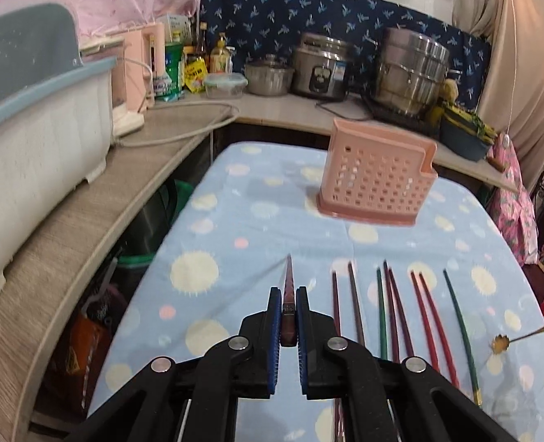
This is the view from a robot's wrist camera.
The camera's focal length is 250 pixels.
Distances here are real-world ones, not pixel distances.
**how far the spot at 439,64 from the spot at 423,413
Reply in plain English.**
About 97.2 cm apart.

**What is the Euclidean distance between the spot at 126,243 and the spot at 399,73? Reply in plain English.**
Estimated: 93.7 cm.

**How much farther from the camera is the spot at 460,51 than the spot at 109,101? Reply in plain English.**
45.4 cm, approximately.

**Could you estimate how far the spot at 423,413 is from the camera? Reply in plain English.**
That's 3.8 cm.

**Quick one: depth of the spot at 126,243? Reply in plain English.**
48.5 cm, roughly.

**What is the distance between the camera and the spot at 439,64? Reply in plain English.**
Its depth is about 59.9 cm.

